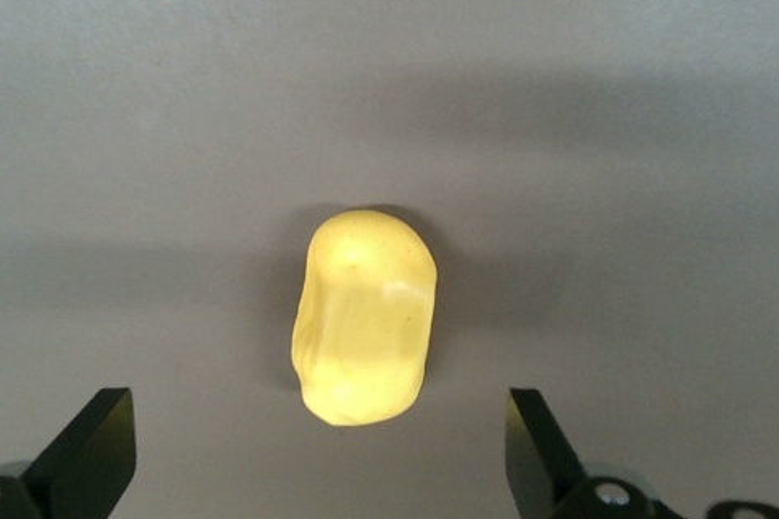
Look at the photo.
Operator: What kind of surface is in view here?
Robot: It is a plain, flat grey surface with some soft shadows across it.
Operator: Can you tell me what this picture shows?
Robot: A smooth, yellow, rounded oblong object lies on a plain grey surface, with the two dark fingers of a gripper visible at the lower left and right edges.
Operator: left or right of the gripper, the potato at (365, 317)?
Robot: Right
